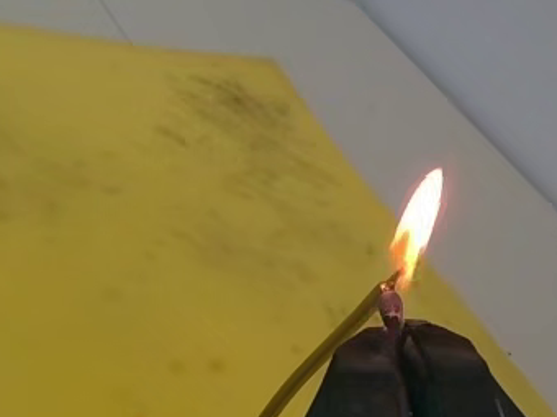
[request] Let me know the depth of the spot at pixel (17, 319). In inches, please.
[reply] Roughly 10 inches
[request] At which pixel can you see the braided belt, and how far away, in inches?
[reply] Can't see any braided belt
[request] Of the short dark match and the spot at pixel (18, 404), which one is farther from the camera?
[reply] The spot at pixel (18, 404)
